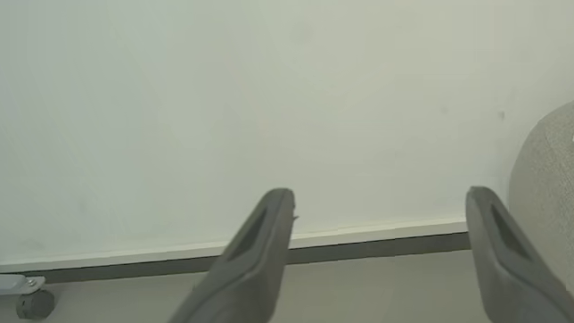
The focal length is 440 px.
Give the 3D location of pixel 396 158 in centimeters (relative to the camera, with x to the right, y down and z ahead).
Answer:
(17.2, -0.6, 67.4)

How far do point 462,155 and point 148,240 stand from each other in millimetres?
624

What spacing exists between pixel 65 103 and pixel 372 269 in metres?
0.580

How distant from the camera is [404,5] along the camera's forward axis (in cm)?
56.4

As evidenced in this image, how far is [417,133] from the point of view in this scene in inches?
25.29

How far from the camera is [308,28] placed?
2.034 feet

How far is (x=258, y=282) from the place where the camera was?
89 mm

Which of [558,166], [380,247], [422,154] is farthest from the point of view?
[380,247]

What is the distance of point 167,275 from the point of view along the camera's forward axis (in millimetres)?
957

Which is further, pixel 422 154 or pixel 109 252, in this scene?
pixel 109 252

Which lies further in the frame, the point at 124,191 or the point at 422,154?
the point at 124,191

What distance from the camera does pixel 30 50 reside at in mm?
770

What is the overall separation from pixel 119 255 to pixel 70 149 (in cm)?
23.4

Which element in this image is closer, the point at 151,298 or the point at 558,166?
the point at 558,166

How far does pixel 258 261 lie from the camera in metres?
0.091

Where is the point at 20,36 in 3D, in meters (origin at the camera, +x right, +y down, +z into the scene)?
(-0.392, -0.187, 0.763)

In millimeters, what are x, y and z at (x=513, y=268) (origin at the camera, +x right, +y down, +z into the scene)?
(43, 21, 75)

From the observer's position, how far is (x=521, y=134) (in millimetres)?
592

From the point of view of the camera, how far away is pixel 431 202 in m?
0.693

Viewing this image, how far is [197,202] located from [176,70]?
0.801 feet

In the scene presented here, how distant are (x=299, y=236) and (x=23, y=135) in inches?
19.84

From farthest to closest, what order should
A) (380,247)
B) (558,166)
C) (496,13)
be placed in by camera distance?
(380,247) > (496,13) > (558,166)

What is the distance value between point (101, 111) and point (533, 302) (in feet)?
2.642
